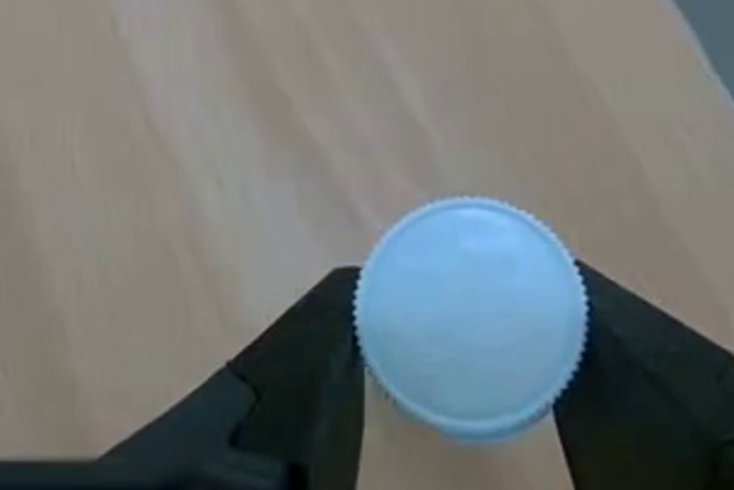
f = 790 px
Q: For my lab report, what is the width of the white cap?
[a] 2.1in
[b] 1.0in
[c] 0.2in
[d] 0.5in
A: b
